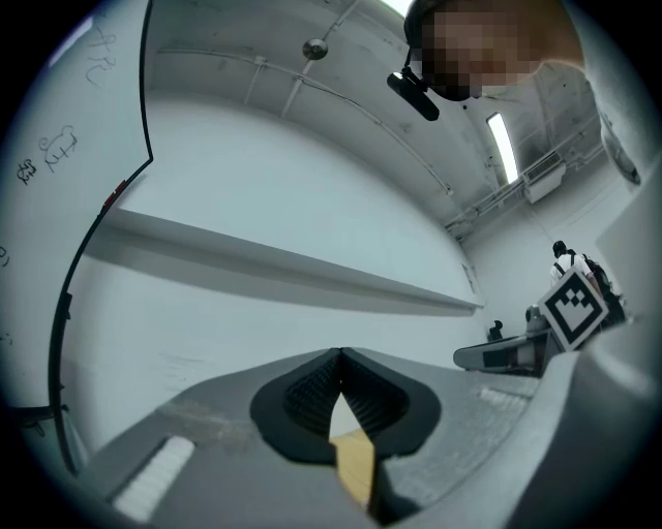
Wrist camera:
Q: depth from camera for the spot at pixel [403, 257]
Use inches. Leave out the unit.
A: 41.2
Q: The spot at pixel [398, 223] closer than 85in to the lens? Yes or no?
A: Yes
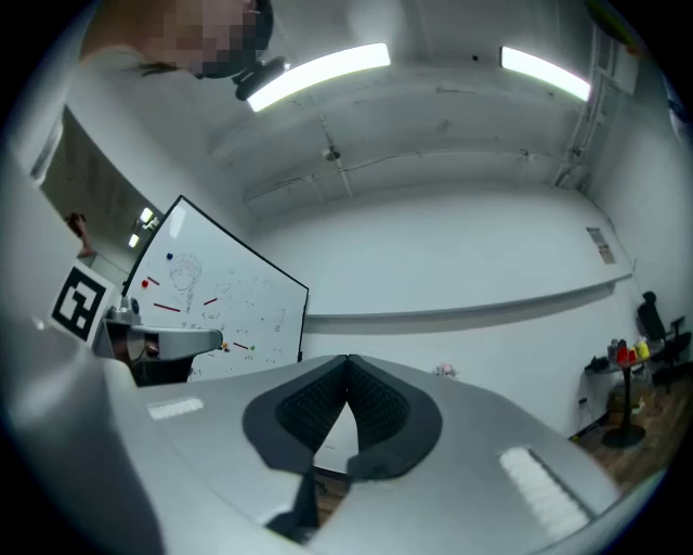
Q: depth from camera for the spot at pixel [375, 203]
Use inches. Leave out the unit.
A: 74.1
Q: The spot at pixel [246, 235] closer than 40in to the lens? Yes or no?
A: No
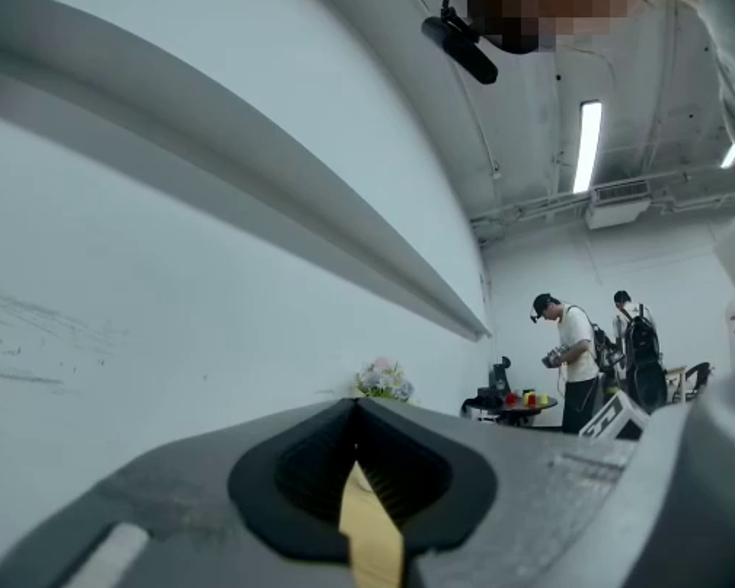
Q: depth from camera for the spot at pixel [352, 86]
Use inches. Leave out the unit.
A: 25.3
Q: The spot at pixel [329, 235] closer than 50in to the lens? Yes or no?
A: Yes
